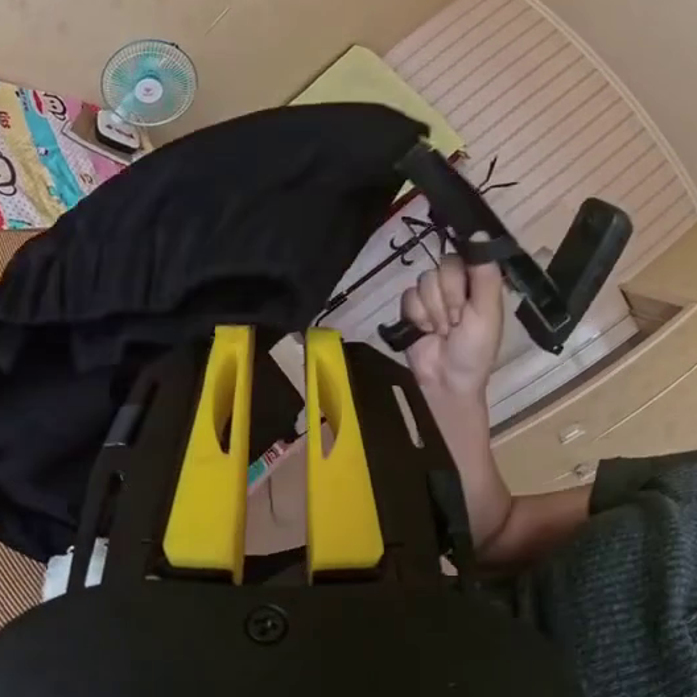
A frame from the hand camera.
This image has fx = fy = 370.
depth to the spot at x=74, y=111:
106.2 cm
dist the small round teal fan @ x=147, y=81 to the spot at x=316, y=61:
130.1 cm
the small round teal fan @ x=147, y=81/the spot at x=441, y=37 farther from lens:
the spot at x=441, y=37
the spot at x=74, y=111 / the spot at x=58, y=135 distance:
25.9 cm
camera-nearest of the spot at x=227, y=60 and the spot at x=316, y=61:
the spot at x=227, y=60
